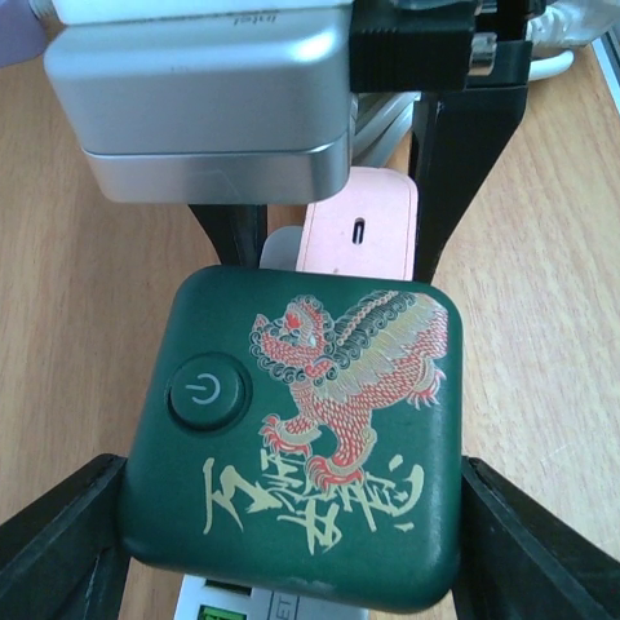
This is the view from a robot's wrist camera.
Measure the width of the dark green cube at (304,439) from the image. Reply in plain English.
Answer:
From the image, the width of the dark green cube at (304,439) is estimated at 0.054 m.
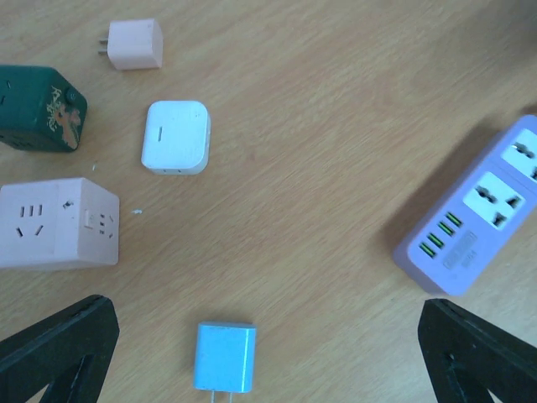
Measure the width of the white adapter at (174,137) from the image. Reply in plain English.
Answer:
From the image, the width of the white adapter at (174,137) is estimated at 0.057 m.
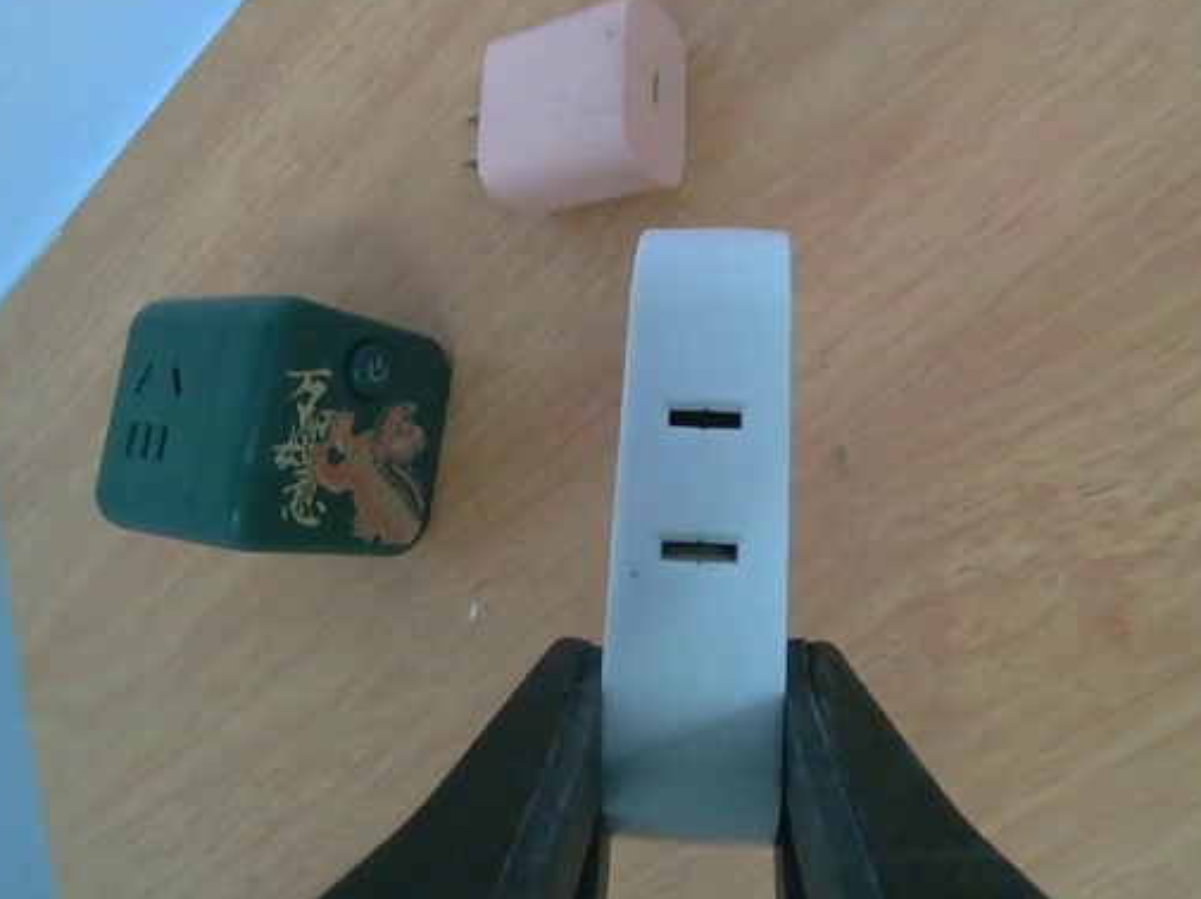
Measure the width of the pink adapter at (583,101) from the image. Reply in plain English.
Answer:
From the image, the width of the pink adapter at (583,101) is estimated at 0.051 m.
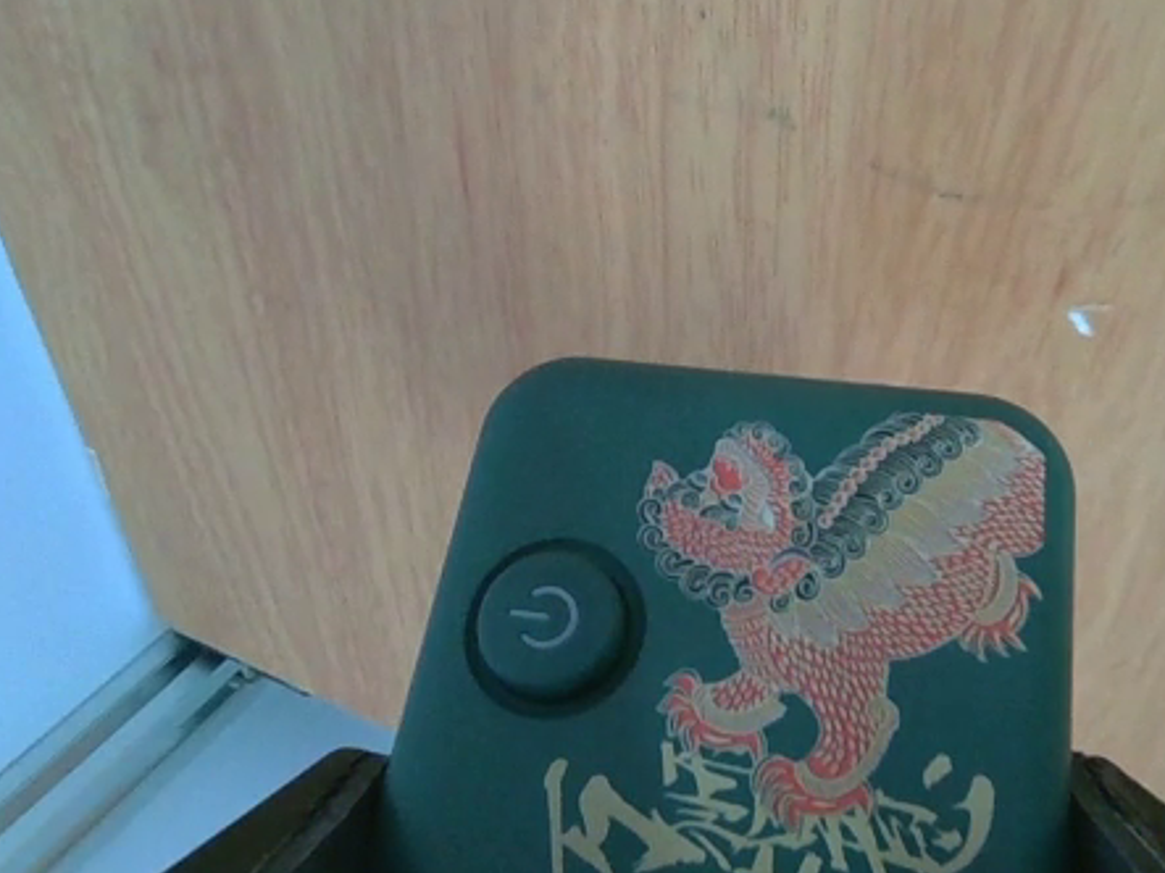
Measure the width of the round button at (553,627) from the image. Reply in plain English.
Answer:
From the image, the width of the round button at (553,627) is estimated at 0.013 m.
